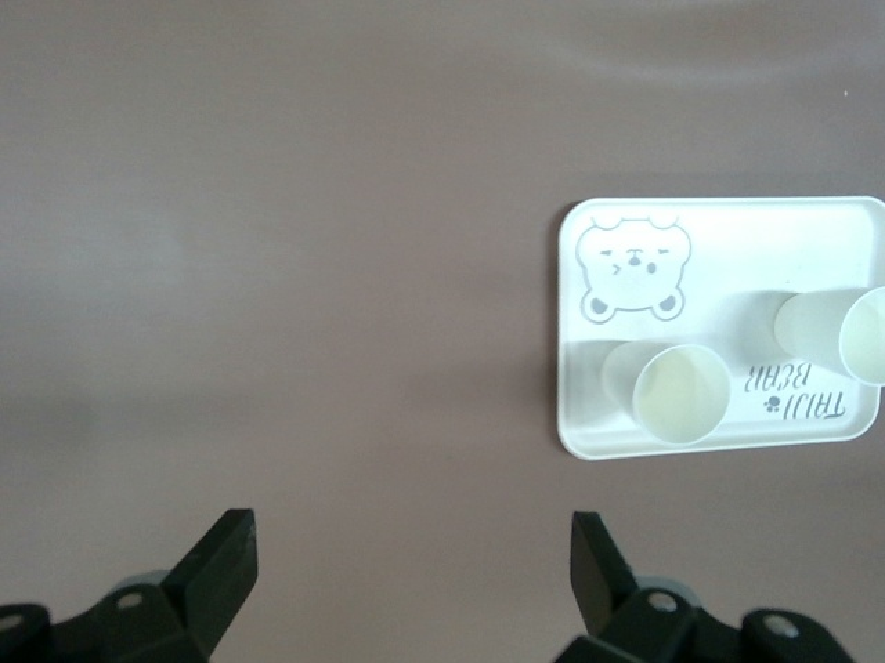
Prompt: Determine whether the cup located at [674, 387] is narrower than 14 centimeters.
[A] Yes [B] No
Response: A

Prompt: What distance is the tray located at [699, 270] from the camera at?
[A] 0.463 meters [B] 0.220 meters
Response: A

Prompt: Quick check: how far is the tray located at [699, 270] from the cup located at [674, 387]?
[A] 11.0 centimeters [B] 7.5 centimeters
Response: A

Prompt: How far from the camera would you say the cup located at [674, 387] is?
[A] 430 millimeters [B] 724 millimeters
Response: A

